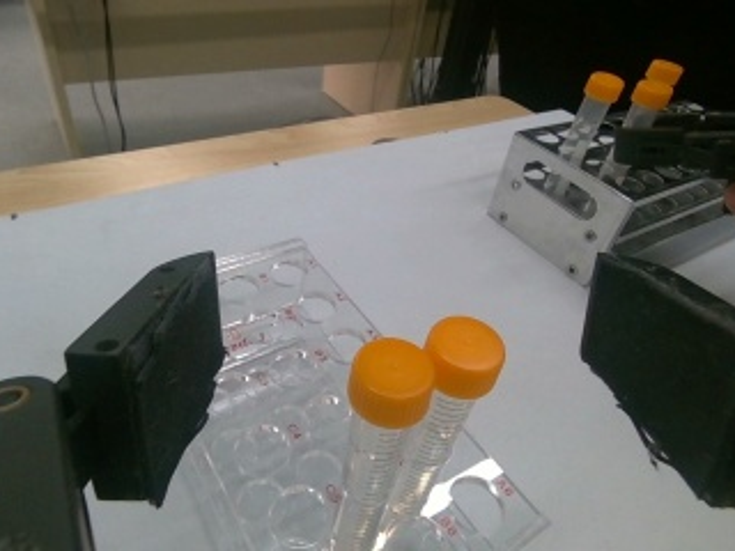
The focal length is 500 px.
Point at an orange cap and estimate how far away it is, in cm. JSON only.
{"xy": [465, 343], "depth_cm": 13.1}
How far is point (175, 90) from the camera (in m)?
2.232
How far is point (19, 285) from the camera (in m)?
0.290
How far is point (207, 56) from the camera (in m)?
1.473
